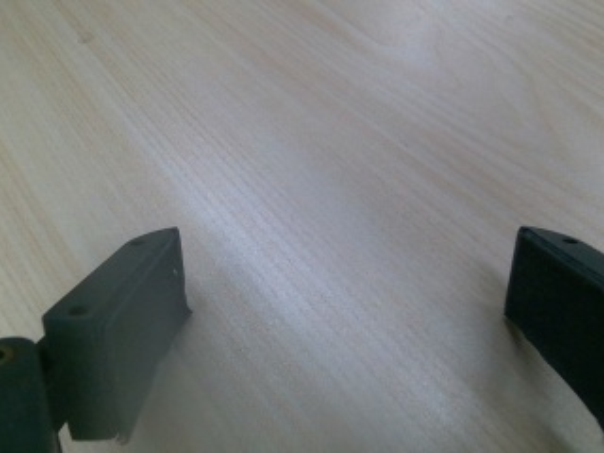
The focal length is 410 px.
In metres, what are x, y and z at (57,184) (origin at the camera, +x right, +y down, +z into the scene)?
(-0.074, -0.013, 0.124)

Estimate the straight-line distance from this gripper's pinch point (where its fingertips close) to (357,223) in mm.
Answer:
10

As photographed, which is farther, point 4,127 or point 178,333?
point 4,127

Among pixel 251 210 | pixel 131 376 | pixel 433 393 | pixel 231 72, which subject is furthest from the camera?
pixel 231 72

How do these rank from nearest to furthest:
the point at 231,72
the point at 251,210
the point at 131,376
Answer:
the point at 131,376 < the point at 251,210 < the point at 231,72

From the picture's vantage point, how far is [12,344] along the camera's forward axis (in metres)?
0.06

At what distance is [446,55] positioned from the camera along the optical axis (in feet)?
0.48

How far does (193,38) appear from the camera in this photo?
15.3 centimetres

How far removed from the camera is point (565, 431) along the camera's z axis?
91 mm

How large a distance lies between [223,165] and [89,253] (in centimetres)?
4.5

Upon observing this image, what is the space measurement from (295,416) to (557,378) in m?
0.06

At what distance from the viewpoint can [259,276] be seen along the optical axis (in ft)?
0.36

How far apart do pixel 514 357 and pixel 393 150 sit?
0.220ft

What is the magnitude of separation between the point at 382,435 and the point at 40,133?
135 mm

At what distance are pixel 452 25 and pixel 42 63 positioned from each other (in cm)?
15.2

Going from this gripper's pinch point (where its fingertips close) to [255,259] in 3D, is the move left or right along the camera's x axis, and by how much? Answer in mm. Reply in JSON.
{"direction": "left", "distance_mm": 23}

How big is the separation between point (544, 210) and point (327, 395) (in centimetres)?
8.1

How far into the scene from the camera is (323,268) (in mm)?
110

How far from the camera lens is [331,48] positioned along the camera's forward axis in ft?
0.49

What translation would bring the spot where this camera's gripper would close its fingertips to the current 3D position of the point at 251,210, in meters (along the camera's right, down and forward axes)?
(-0.025, -0.011, 0.007)

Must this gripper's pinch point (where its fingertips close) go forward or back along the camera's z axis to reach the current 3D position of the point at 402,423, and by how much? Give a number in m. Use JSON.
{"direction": "back", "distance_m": 0.019}

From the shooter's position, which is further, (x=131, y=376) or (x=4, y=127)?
(x=4, y=127)

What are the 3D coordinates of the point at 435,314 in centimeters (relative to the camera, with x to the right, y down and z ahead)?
(3.4, 2.2, 10.4)

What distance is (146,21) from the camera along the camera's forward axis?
0.520 ft

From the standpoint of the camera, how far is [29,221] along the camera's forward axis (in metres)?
0.12

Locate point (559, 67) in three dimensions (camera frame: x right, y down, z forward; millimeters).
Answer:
(91, -56, 142)

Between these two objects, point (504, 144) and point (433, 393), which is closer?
point (433, 393)
